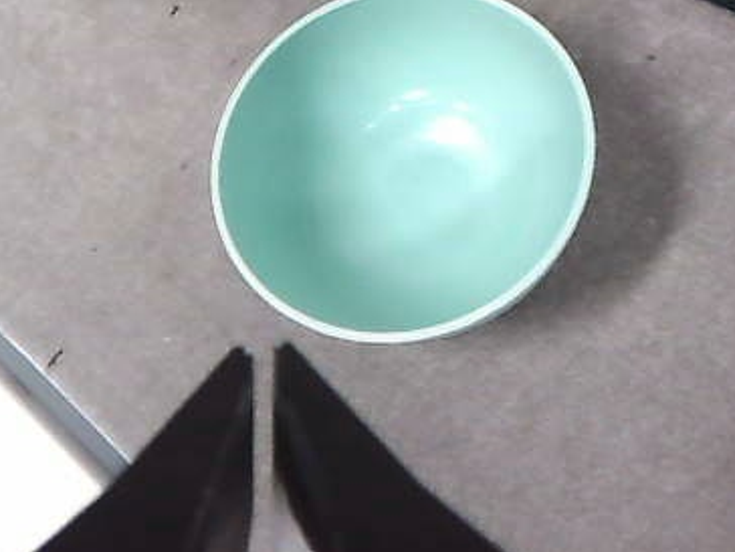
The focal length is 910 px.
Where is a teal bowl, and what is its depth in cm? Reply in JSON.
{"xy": [404, 160], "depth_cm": 33.5}
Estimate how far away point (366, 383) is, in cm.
31.3
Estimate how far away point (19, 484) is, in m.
0.34
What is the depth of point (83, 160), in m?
0.39
